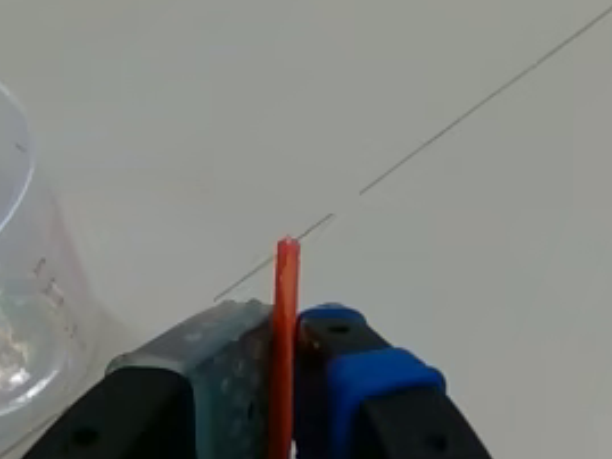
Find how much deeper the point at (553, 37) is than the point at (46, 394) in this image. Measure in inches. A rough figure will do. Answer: 3
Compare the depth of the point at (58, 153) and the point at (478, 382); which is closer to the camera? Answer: point at (478, 382)
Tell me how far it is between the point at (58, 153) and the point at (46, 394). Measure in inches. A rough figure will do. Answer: 4
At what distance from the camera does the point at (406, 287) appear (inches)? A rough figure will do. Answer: 12
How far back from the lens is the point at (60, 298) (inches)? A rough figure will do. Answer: 11
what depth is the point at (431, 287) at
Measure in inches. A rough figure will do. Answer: 12
